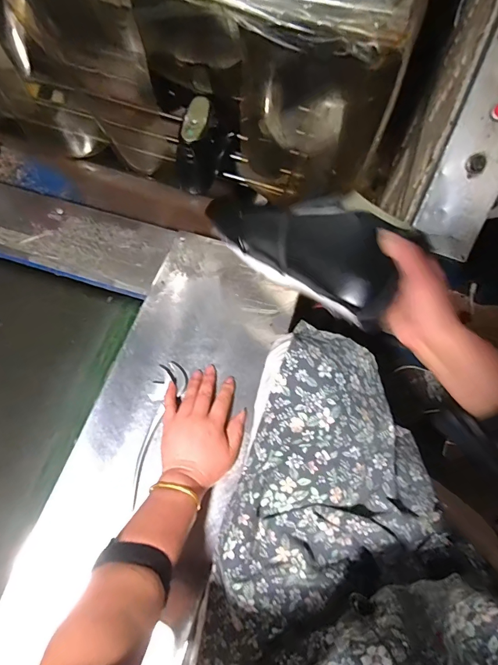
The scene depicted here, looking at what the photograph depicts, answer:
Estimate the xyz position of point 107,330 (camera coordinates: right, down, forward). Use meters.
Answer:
(-0.220, -0.003, 0.597)

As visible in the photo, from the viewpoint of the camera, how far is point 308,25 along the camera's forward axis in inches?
16.33

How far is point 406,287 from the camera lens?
391 millimetres

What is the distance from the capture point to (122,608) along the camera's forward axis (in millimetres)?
301

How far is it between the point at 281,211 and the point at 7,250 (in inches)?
18.74

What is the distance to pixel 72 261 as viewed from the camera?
24.68 inches

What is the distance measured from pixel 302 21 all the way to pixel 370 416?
0.45 metres

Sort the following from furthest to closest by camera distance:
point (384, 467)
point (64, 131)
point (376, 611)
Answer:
point (64, 131), point (384, 467), point (376, 611)

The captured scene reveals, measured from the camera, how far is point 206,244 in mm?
633

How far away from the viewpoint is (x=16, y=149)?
2.582 ft

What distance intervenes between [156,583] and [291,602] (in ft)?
0.44

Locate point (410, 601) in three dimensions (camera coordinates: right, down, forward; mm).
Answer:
(137, 229, 321)

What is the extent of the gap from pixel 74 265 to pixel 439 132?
0.76 meters

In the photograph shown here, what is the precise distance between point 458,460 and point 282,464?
0.68m

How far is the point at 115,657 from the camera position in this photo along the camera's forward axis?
28.1 centimetres

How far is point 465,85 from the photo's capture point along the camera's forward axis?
72.3cm

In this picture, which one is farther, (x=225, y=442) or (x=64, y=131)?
(x=64, y=131)

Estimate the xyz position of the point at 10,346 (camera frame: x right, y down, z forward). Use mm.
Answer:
(-367, 22, 588)

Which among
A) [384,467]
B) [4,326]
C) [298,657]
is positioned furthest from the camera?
[4,326]

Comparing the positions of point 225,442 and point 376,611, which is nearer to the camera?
point 376,611

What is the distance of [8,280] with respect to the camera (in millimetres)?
623

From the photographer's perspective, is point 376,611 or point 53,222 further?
point 53,222

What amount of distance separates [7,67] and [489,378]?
2.514 ft
